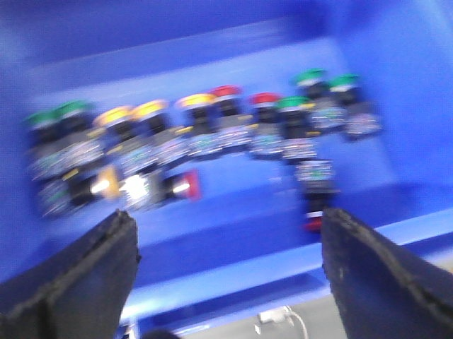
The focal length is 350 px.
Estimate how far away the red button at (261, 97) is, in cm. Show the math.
True span ≈ 3.5 cm
Edge pixels: (250, 99), (279, 96)
Span in the image = sqrt((279 - 250)^2 + (99 - 96)^2) = 29 px
Depth = focal length * true span / span in the image = 350 * 3.5 / 29 = 42.2 cm
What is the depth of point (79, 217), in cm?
37.9
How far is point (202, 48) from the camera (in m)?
0.46
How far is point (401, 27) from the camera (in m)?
0.34
